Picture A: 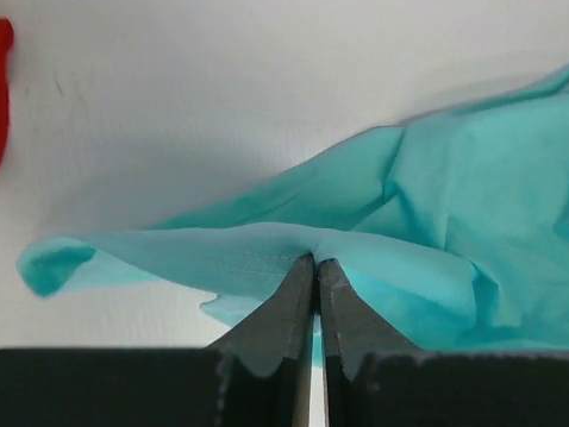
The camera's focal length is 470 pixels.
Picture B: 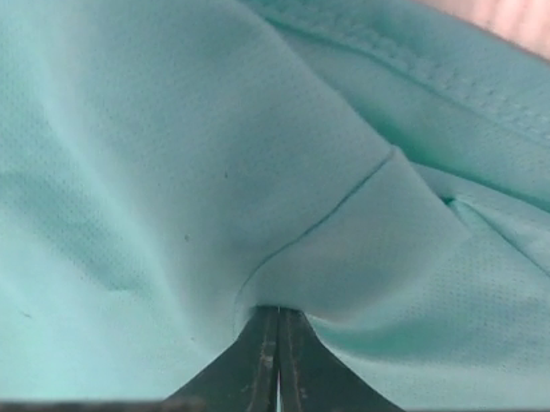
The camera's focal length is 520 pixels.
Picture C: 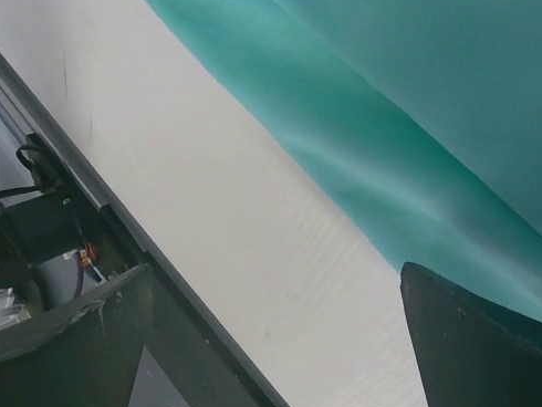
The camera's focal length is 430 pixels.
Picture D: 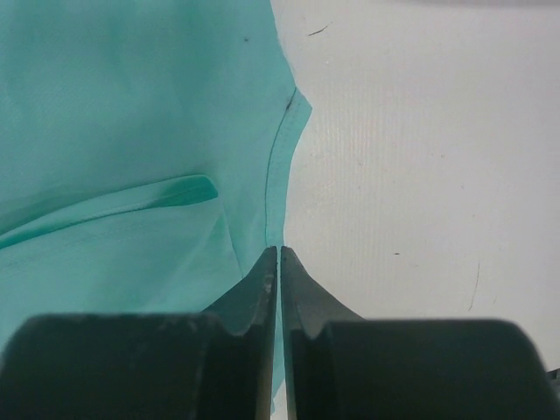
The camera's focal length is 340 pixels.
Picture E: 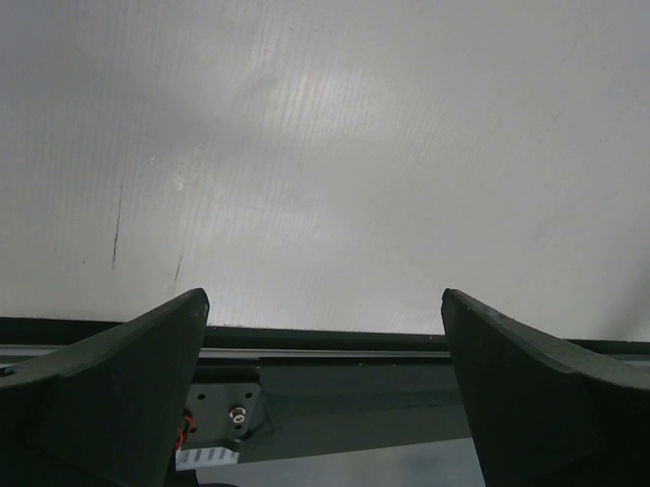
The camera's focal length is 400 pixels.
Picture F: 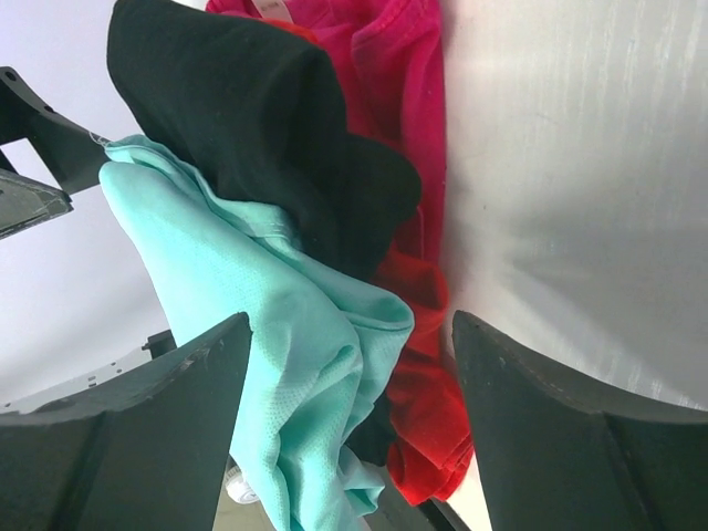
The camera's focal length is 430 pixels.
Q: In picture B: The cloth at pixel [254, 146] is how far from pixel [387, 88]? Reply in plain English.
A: Just about 3.1 centimeters.
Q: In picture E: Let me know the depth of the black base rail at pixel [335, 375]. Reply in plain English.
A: Close to 38.0 centimeters.
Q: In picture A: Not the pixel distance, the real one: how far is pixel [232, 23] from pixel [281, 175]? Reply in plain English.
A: Roughly 10.8 centimeters in a straight line.
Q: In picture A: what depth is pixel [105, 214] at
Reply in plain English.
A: It's roughly 32.6 centimeters from the lens.
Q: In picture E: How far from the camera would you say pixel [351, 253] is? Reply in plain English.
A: Pixel [351, 253] sits about 31.8 centimeters away.
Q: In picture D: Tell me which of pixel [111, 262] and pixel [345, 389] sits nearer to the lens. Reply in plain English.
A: Pixel [345, 389] is in front.
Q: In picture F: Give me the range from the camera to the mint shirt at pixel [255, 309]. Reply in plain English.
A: Roughly 15.1 centimeters from the viewpoint.
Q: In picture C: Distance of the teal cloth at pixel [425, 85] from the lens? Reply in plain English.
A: I'd estimate 14.4 centimeters.
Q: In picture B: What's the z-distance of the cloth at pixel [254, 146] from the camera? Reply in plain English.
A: It's 11.7 centimeters away.
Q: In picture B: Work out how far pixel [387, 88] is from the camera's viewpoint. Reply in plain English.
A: About 11.2 centimeters from the camera.
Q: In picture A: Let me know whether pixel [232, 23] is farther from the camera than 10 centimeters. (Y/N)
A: Y
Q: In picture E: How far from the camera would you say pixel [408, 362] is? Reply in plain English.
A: Roughly 41.3 centimeters from the viewpoint.
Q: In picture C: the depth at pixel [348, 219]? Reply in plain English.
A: Around 19.7 centimeters.
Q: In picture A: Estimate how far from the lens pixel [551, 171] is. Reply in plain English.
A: Around 35.1 centimeters.
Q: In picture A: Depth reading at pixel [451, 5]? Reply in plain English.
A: About 33.9 centimeters.
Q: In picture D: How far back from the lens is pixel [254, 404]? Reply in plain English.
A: The depth is 6.2 centimeters.
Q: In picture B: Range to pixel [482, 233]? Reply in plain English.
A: Roughly 12.2 centimeters.
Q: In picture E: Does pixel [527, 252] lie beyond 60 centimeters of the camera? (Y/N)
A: N
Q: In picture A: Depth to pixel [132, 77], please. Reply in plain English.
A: 31.5 centimeters or so.
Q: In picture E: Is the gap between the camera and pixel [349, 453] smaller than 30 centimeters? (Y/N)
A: N
